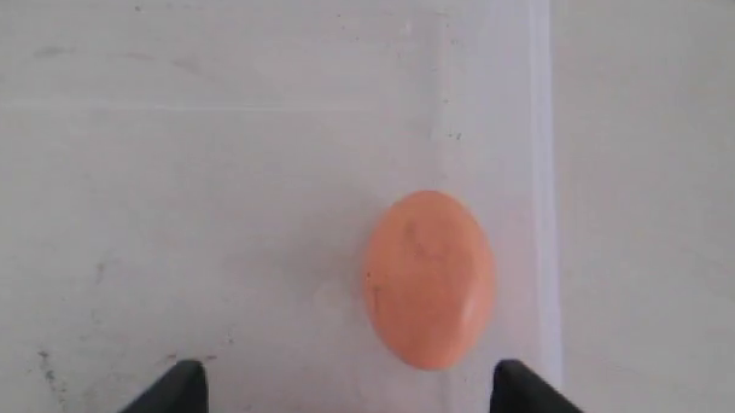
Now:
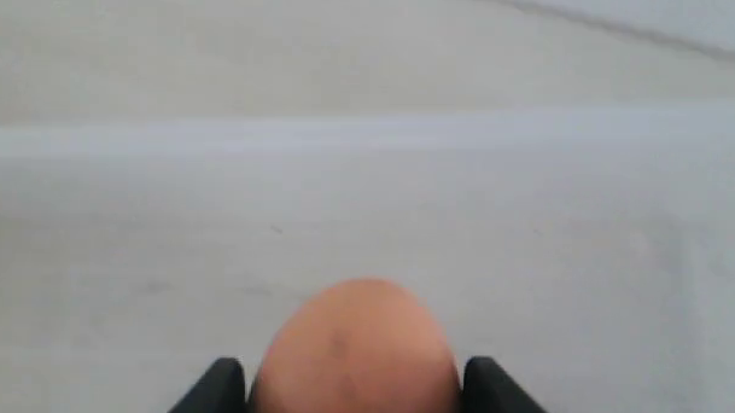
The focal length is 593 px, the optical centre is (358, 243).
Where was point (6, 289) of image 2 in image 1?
out of view
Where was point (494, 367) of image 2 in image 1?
on the gripper
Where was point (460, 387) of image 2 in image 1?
on the gripper
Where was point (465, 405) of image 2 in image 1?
on the gripper
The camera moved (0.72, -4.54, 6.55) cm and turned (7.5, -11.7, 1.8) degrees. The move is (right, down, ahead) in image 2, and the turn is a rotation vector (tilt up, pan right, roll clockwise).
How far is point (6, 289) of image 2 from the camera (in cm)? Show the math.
Match in image 1: out of view, so can't triangulate
Estimated depth ≈ 19.2 cm
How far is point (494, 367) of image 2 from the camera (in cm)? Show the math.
Match in image 1: it moves with the camera, so can't triangulate
Estimated depth ≈ 11.2 cm
